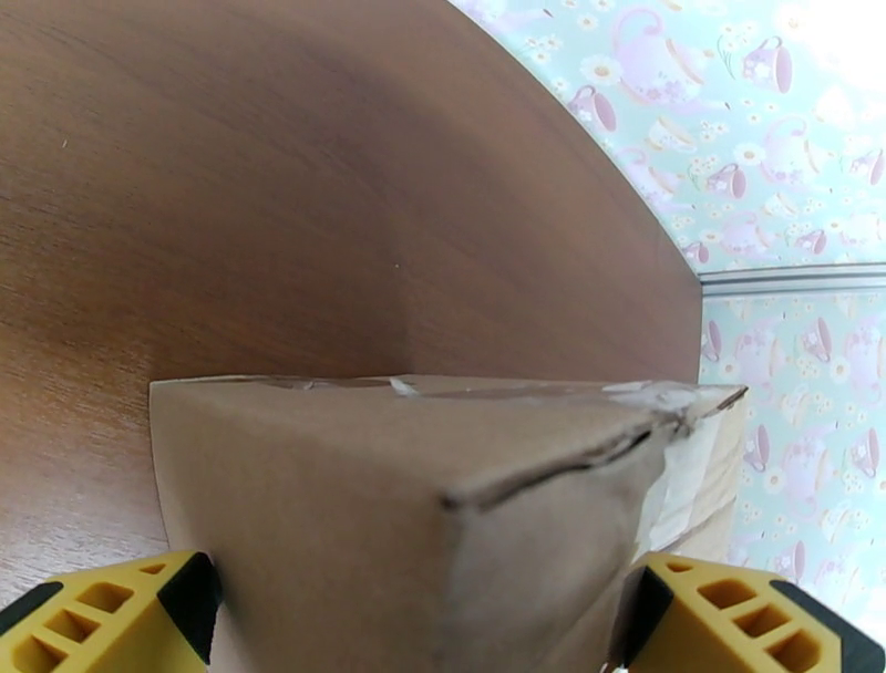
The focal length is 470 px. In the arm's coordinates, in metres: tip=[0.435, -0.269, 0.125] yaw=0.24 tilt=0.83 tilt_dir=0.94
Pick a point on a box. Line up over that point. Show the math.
Box: pixel (410, 524)
Going straight down, the gripper lands at: (242, 468)
Gap right in the image ≈ -0.029 m (measured parallel to the ground, though from here the point appears right of the landing spot)
Gap up in the image ≈ 0.028 m (measured parallel to the ground, though from here the point appears below the landing spot)
Image right, in the arm's axes = (cos(yaw), sin(yaw)) = (cos(0.24), sin(0.24)) = (0.971, 0.238)
Image up, in the arm's axes = (-sin(yaw), cos(yaw)) = (-0.238, 0.971)
Move = gap right × image right + gap up × image up = -0.029 × (0.971, 0.238) + 0.028 × (-0.238, 0.971) = (-0.035, 0.020) m
Goal = tip + move = (0.435, -0.269) + (-0.035, 0.020) = (0.400, -0.249) m
Length of the move = √((-0.035)² + 0.020²) = 0.040 m
Lined up before moving (within 0.02 m)? 0.040 ≥ 0.02, so no
